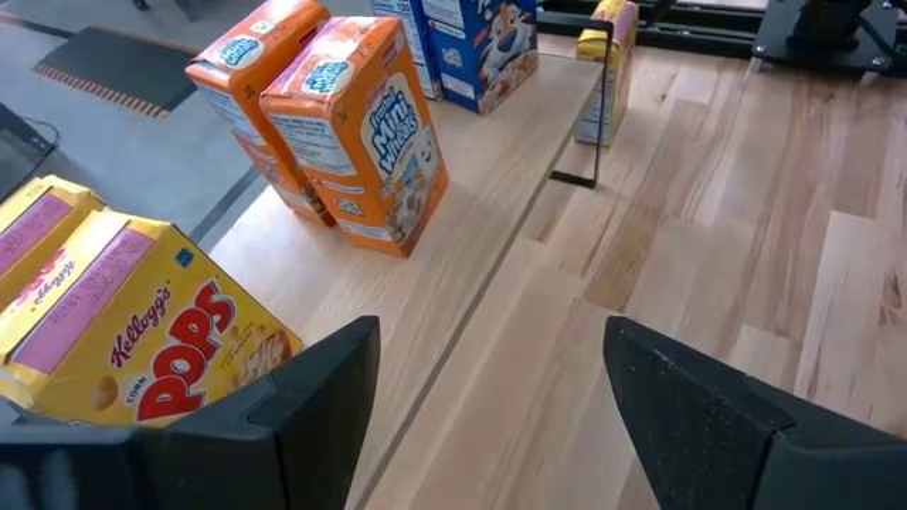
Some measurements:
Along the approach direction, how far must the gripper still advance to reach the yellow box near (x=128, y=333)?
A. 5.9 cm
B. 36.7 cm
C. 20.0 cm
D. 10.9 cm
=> A
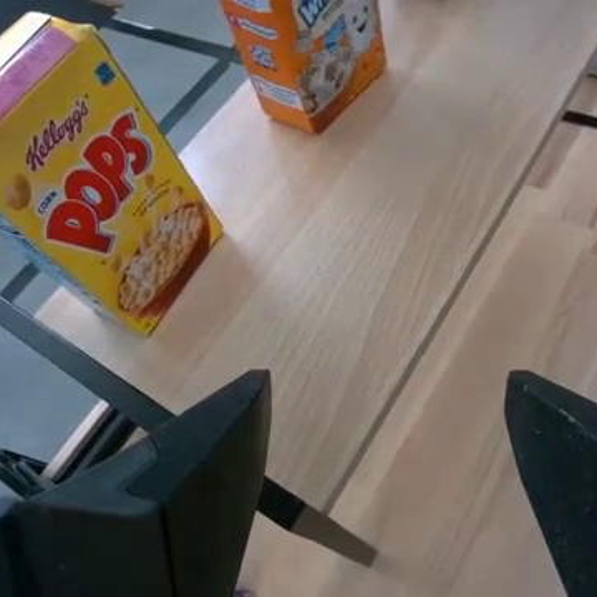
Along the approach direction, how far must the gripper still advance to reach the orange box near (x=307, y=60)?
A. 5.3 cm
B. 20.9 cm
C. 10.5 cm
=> B
